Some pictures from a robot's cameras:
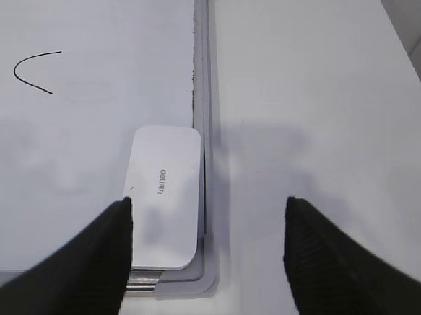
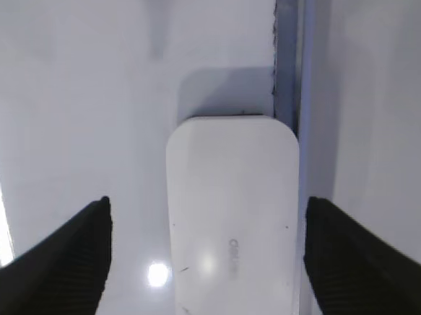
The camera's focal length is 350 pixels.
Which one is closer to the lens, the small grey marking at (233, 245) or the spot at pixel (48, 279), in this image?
the spot at pixel (48, 279)
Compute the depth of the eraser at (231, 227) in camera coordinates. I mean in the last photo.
17.0cm
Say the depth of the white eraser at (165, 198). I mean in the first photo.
29.1cm
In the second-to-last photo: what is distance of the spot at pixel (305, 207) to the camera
11.0cm
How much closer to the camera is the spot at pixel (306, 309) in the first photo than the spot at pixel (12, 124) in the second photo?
8.3cm
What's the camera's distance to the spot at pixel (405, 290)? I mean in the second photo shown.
7.0cm
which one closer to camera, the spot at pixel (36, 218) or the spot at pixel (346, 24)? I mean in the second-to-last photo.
the spot at pixel (36, 218)
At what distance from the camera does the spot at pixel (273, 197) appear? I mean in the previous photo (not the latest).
35.0cm
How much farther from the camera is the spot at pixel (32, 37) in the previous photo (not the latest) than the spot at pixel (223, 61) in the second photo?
25.8cm
